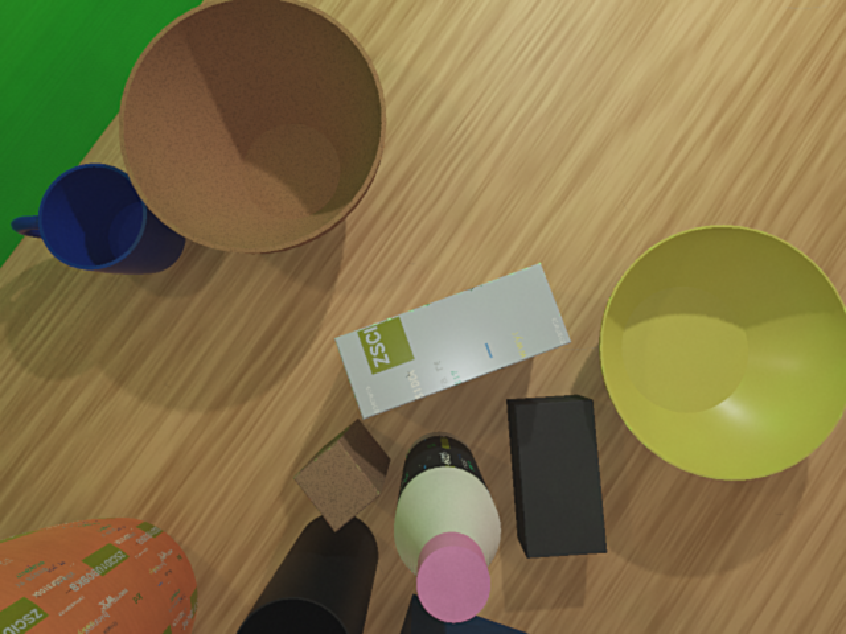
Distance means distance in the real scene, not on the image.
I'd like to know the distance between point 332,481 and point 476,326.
13 centimeters
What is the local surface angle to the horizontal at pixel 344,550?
90 deg
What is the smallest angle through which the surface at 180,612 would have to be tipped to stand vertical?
13 deg
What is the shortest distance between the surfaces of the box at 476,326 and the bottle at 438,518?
4 centimeters
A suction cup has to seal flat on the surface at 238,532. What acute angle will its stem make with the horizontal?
90 deg
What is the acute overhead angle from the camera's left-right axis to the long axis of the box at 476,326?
20 deg
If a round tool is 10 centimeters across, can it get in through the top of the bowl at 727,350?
Yes
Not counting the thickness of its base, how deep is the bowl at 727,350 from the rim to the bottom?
5 centimeters
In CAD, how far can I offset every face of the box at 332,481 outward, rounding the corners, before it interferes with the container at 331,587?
2 centimeters
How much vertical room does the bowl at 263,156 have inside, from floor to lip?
8 centimeters
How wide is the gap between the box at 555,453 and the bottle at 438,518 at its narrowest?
3 centimeters
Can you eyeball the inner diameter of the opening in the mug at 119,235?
7 centimeters
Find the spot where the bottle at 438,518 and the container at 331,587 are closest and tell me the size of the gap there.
4 centimeters
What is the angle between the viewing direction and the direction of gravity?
4 deg
